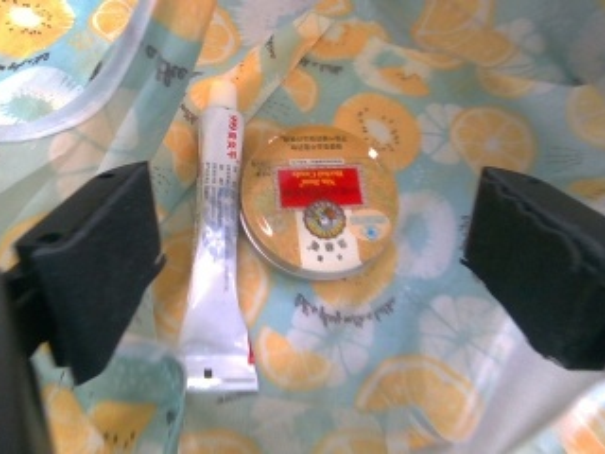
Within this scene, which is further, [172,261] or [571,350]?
[172,261]

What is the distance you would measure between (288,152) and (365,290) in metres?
0.072

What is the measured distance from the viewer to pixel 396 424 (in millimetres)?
173

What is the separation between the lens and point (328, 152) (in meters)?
0.188

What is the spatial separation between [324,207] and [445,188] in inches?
3.04

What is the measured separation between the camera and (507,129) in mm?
235

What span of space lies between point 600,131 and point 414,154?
95 millimetres

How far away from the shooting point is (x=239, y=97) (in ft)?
0.702

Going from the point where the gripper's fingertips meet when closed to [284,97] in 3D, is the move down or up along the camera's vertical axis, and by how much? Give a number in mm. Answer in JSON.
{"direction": "up", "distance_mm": 65}

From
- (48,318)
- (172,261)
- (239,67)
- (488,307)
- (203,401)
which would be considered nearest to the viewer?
(48,318)

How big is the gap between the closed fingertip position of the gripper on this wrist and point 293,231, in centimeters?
6.4

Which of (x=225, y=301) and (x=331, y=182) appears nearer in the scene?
(x=225, y=301)

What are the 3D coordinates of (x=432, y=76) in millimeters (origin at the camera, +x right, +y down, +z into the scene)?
(75, -88, 241)

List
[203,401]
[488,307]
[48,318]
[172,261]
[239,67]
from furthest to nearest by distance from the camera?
[239,67] → [488,307] → [172,261] → [203,401] → [48,318]

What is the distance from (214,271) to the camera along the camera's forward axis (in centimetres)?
16.2

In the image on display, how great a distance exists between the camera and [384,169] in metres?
0.189

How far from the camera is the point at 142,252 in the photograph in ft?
0.297

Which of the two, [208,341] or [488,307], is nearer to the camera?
[208,341]

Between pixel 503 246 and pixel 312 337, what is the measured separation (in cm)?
10.6

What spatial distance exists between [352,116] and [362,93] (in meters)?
0.017

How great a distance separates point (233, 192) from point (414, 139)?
109 mm

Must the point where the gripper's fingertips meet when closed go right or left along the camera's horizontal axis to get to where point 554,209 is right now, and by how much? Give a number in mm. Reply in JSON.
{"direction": "right", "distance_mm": 49}

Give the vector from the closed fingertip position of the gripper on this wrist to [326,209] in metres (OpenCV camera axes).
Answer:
(0.010, -0.003, 0.069)

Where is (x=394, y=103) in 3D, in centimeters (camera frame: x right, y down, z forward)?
(5.1, -6.9, 23.1)

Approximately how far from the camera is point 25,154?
0.179 m

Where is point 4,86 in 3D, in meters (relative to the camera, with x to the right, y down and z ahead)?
(-0.144, -0.068, 0.190)

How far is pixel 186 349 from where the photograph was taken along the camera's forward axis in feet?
0.517
